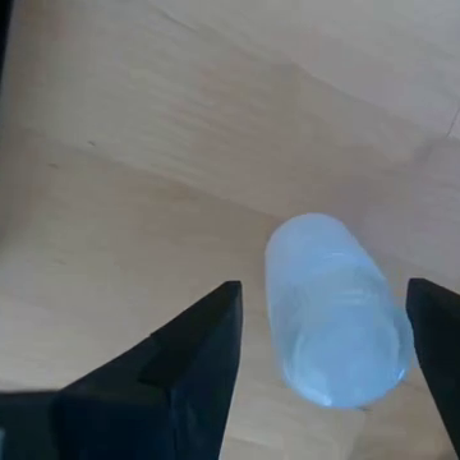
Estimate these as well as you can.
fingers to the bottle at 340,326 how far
My estimate: 16 millimeters.
